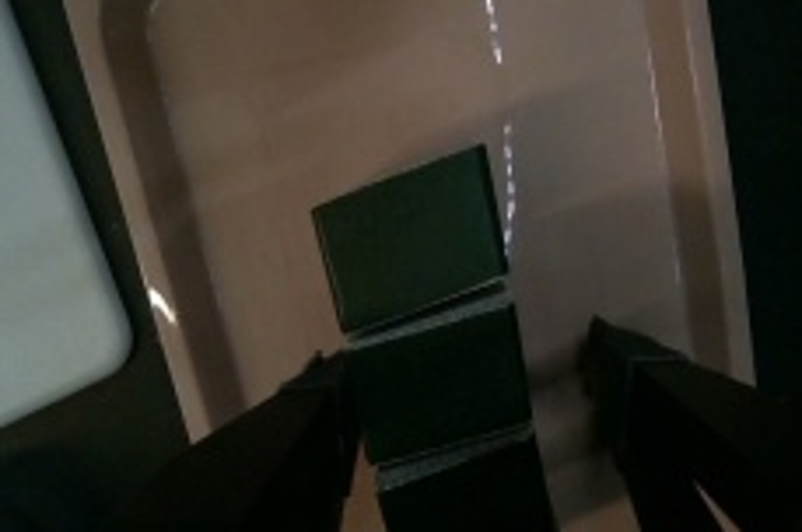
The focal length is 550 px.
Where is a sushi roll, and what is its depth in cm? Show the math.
Position in the image: (422, 253)
Endpoints: (326, 272), (496, 216)
Apparent span = sqrt((496 - 326)^2 + (272 - 216)^2) = 179 px
True span ≈ 3.9 cm
Distance = focal length * true span / apparent span = 550 * 3.9 / 179 = 12.0 cm
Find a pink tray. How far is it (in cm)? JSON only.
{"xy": [246, 92], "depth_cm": 14.4}
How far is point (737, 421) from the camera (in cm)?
9.0
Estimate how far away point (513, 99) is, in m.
0.15
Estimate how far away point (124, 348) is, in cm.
15.1
